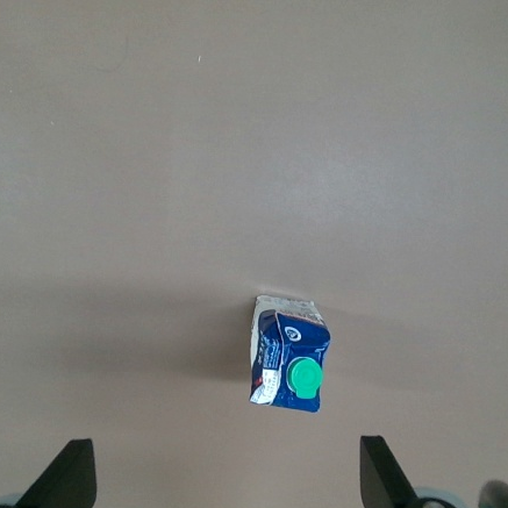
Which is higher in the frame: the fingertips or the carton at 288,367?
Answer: the carton at 288,367
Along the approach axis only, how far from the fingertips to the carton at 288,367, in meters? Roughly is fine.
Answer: around 0.24 m
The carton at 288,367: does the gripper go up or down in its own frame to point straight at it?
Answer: down
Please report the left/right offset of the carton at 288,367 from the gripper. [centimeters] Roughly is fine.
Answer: right 4 cm
